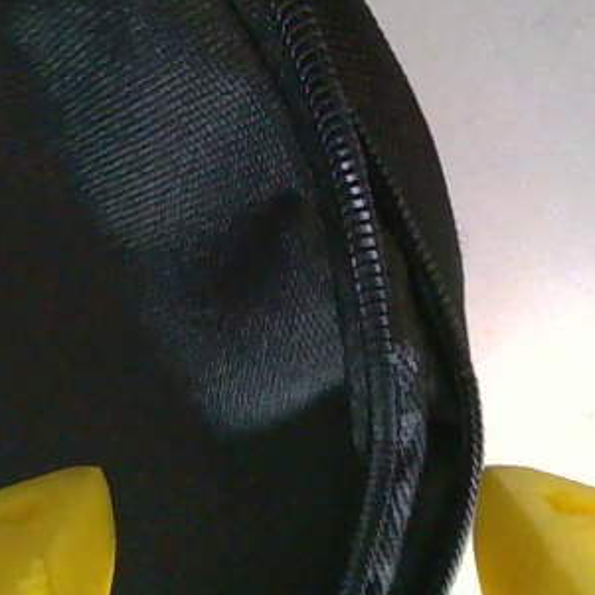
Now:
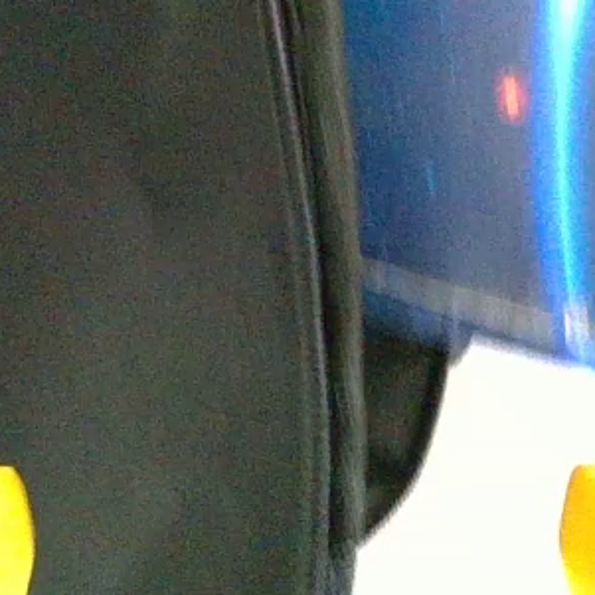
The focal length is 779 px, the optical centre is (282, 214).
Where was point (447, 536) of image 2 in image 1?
out of view
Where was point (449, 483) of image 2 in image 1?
out of view
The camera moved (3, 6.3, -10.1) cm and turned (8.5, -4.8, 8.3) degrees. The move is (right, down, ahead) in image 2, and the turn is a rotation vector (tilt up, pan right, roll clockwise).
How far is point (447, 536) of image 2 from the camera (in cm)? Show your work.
Same point in image 1: out of view, so can't triangulate
Estimated depth ≈ 27.3 cm
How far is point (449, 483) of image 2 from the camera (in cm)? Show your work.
Same point in image 1: out of view, so can't triangulate
Estimated depth ≈ 27.4 cm
